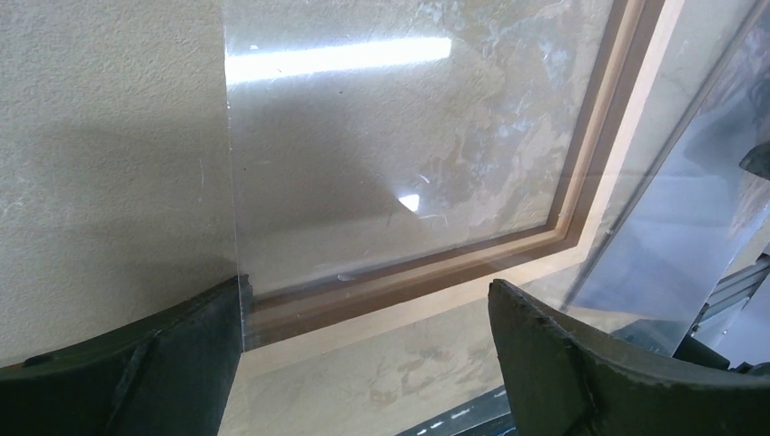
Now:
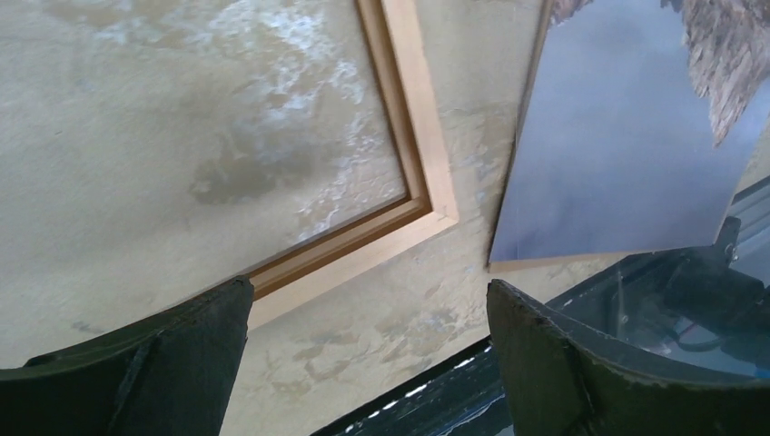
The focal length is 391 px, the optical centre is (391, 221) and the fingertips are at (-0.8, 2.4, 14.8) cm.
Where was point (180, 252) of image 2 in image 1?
[370, 243]
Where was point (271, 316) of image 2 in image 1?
[403, 322]
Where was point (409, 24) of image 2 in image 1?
[645, 87]
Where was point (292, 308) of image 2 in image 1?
[423, 318]
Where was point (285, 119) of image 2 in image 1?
[507, 137]
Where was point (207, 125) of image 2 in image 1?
[453, 124]
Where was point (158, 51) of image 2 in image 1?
[455, 39]
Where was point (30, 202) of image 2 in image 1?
[281, 156]
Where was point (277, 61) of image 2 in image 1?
[528, 82]
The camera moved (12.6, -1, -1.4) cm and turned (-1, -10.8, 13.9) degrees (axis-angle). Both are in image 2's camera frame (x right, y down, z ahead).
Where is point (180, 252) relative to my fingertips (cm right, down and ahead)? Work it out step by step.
Same point in image 1: (370, 243)
Lens distortion: small
Without the rotation = (370, 243) rotated by (1, 10.8, -13.9) degrees = (448, 232)
Parallax in x = 448 - 180 = 268 px
Pixels from centre = 448 - 391 = 57 px
Depth = (focal length * move right - pixels from centre * move ahead) / parallax = (391 * 12.6 - 57 * (-1.4)) / 268 = (4926.6 - (-79.8)) / 268 = 5006.4 / 268 = 18.7 cm
Right of the camera = (x - centre x) * depth / focal length = (180 - 391) * 18.7 / 391 = -10.1 cm
Down from the camera = (y - centre y) * depth / focal length = (252 - 221) * 18.7 / 391 = 1.5 cm
Offset = (right, down, depth) - fingertips = (-10.1, 1.5, 18.7) - (-0.8, 2.4, 14.8) = (-9.3, -0.9, 3.9) cm
Would the fingertips close on that exact spot? no
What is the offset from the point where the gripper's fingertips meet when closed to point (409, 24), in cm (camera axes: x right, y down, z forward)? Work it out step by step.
Same point in image 1: (645, 87)
Lens distortion: small
Without the rotation = (645, 87) rotated by (1, 10.8, -13.9) degrees = (718, -18)
Parallax in x = 718 - 409 = 309 px
Pixels from centre = 718 - 391 = 327 px
Depth = (focal length * move right - pixels from centre * move ahead) / parallax = (391 * 12.6 - 327 * (-1.4)) / 309 = (4926.6 - (-457.8)) / 309 = 5384.4 / 309 = 17.4 cm
Right of the camera = (x - centre x) * depth / focal length = (409 - 391) * 17.4 / 391 = 0.8 cm
Down from the camera = (y - centre y) * depth / focal length = (24 - 221) * 17.4 / 391 = -8.8 cm
Offset = (right, down, depth) - fingertips = (0.8, -8.8, 17.4) - (-0.8, 2.4, 14.8) = (1.6, -11.2, 2.6) cm
Would the fingertips close on that exact spot? no
